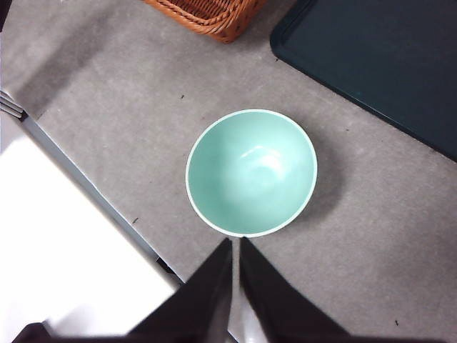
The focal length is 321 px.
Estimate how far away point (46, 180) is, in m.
0.415
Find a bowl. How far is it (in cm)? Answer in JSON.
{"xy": [250, 173], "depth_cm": 34.4}
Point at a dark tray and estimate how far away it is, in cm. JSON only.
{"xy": [386, 65], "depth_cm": 33.8}
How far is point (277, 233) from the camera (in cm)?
32.0
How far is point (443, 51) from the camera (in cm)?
32.6
